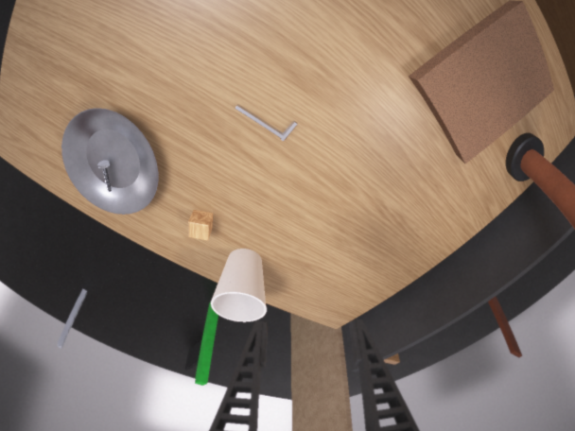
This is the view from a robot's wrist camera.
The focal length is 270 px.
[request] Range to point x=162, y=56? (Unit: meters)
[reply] around 0.271 metres
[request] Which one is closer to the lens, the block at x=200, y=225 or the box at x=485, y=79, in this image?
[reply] the box
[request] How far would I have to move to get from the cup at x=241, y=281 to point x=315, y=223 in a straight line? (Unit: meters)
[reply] around 0.151 metres
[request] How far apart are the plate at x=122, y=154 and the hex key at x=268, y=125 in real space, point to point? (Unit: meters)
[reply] around 0.227 metres
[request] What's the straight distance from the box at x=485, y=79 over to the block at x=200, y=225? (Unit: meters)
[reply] around 0.458 metres
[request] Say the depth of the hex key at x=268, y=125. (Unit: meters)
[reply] around 0.330 metres
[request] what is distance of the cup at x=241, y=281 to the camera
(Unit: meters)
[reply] around 0.406 metres
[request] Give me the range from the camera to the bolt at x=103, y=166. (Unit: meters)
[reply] around 0.340 metres
